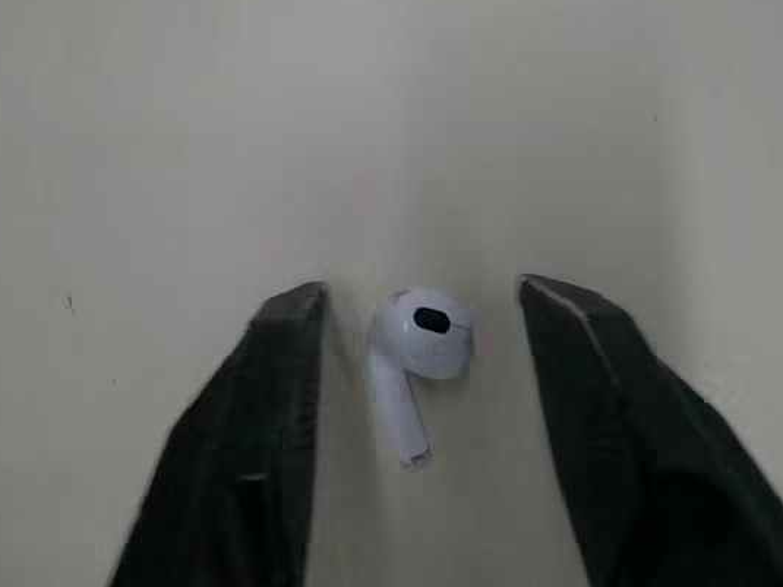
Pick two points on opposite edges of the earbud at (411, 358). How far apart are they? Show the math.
Actual size ~ 2.5 cm
Edges: (384, 427), (439, 292)
Size in pixels = sqrt((439 - 384)**2 + (427 - 292)**2) = 146 px
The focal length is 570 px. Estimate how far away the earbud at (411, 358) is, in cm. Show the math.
Distance = focal length * actual size / size in pixels = 570 * 2.5 / 146 = 9.8 cm
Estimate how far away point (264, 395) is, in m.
0.07
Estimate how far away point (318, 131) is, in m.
0.10
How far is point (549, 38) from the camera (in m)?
0.10
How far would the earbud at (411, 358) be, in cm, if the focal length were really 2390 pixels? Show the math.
Distance = focal length * actual size / size in pixels = 2390 * 2.5 / 146 = 40.9 cm
